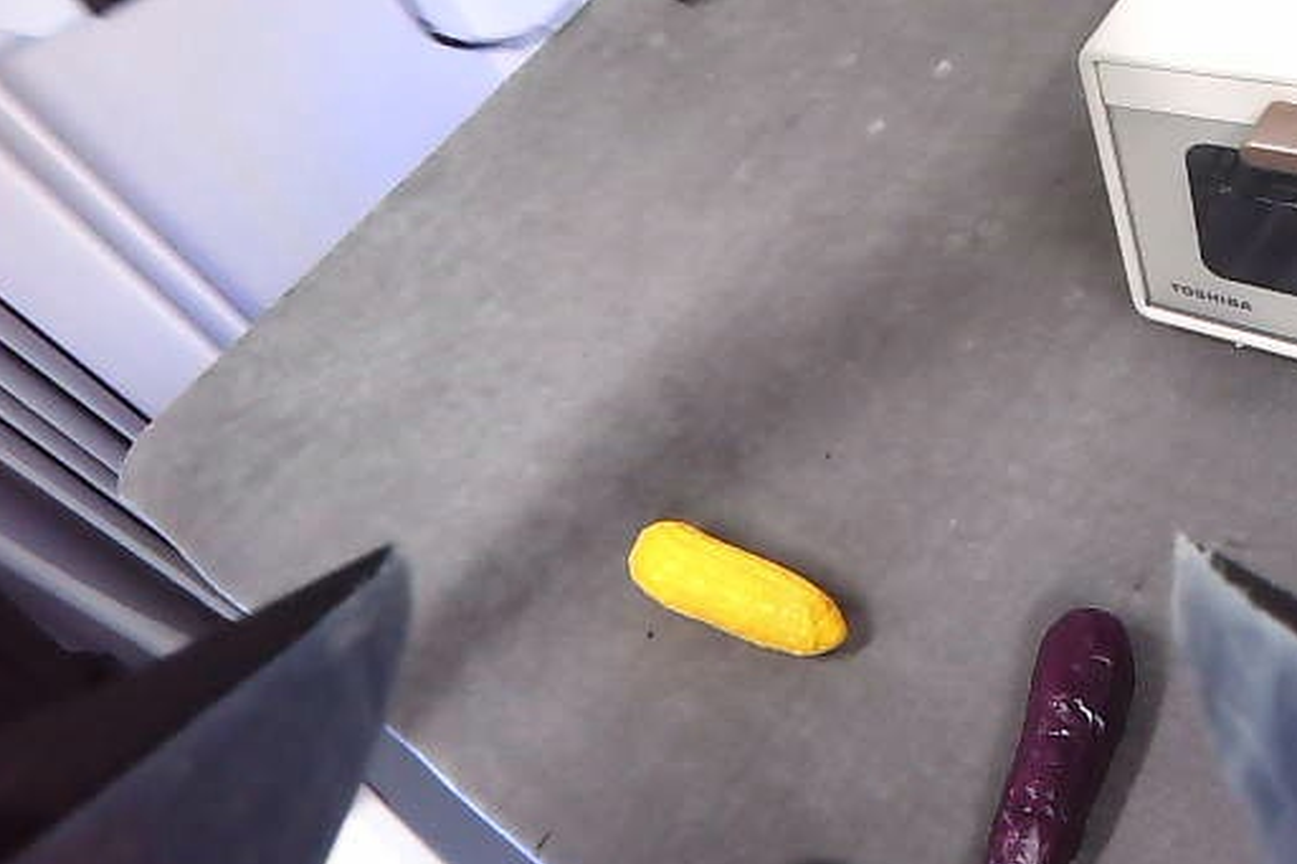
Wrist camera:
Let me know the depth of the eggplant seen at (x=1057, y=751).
46.8 centimetres
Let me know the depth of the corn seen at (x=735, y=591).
57.2 centimetres
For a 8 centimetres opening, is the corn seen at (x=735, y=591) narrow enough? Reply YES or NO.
YES
